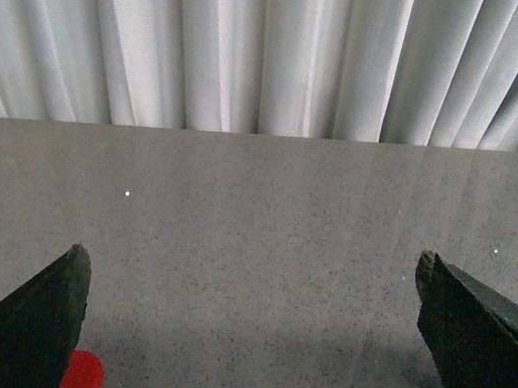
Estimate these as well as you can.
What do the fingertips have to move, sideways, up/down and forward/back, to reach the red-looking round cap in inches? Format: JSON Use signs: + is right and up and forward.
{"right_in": -3.6, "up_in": -6.5, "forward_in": 2.8}
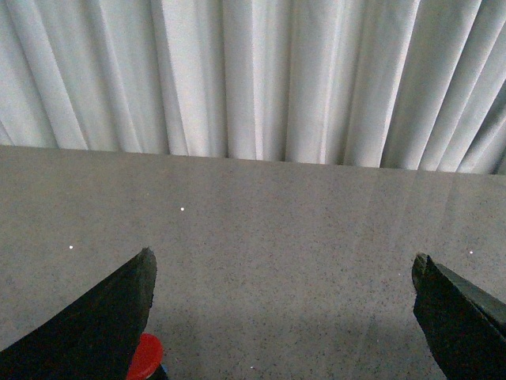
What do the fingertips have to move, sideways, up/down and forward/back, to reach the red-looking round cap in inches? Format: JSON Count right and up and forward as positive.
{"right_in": -3.5, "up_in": -6.5, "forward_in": 2.5}
